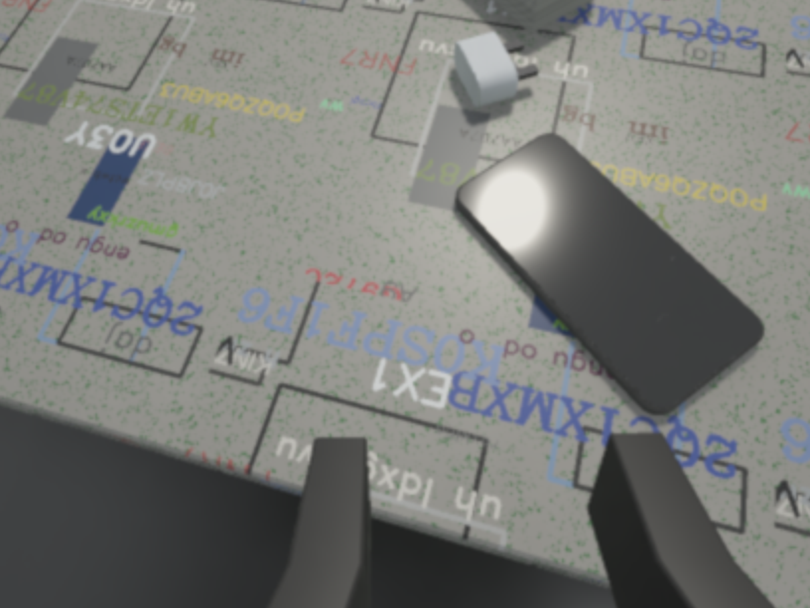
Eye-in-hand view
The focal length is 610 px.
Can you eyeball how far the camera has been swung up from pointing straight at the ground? 25 degrees
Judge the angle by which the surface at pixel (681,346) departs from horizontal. 0 degrees
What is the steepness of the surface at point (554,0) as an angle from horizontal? 90 degrees
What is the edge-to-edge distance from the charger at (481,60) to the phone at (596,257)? 3.2 centimetres
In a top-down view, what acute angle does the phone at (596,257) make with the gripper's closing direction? 56 degrees
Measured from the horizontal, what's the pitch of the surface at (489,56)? 0 degrees
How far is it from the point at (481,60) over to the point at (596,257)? 13.6 centimetres
